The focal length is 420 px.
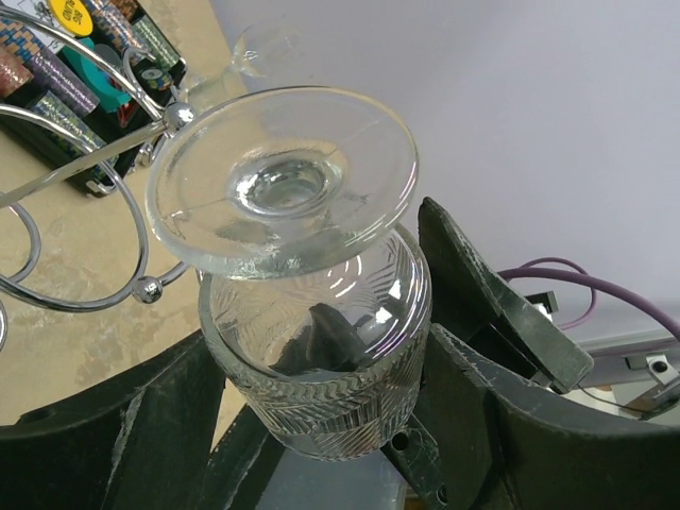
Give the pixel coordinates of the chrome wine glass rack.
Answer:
(97, 151)

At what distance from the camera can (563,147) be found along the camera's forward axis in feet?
2.502

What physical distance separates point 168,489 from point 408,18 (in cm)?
84.3

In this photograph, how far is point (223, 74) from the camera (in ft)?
2.465

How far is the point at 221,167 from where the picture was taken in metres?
0.094

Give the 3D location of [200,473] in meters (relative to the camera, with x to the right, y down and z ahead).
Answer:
(-0.039, 0.056, 0.108)

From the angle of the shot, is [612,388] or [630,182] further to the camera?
[612,388]

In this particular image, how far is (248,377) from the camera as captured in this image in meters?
0.110

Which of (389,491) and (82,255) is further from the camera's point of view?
(389,491)

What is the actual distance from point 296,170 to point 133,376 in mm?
58

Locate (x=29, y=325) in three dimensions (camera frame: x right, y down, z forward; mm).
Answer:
(-294, 62, 379)

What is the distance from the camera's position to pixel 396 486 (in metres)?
1.035

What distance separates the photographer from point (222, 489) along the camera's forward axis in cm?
53.2

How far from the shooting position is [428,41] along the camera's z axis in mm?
761

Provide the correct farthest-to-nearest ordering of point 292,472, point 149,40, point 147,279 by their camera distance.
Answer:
point 292,472, point 149,40, point 147,279

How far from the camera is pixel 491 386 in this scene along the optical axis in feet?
0.280

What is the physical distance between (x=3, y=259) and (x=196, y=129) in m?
0.392

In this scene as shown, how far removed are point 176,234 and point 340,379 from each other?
0.186ft
